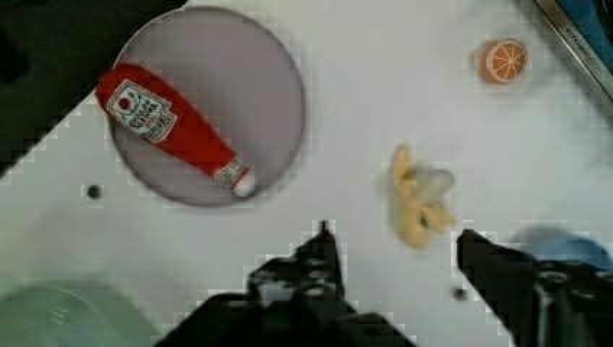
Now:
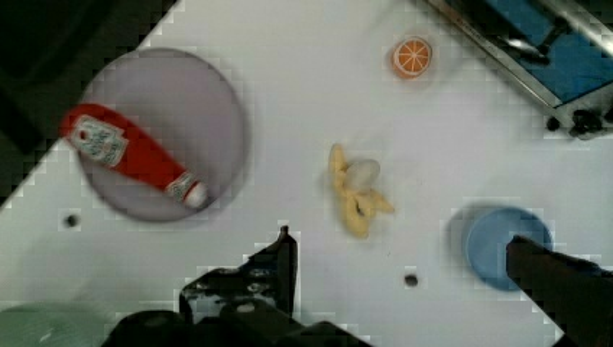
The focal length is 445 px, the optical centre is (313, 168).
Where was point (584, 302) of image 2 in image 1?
on the gripper
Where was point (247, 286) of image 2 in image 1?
on the gripper
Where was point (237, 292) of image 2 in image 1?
on the gripper
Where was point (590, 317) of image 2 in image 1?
on the gripper
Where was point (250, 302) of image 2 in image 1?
on the gripper
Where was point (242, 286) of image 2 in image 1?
on the gripper
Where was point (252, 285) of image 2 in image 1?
on the gripper
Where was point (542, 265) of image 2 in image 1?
on the gripper
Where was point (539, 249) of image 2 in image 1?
on the gripper
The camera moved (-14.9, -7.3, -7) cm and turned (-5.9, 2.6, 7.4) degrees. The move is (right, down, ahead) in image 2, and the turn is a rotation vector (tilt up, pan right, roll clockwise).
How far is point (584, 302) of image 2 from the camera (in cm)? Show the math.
Same point in image 1: it moves with the camera, so can't triangulate
Depth ≈ 12.4 cm
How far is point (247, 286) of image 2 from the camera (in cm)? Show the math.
Same point in image 1: it moves with the camera, so can't triangulate
Depth ≈ 12.1 cm
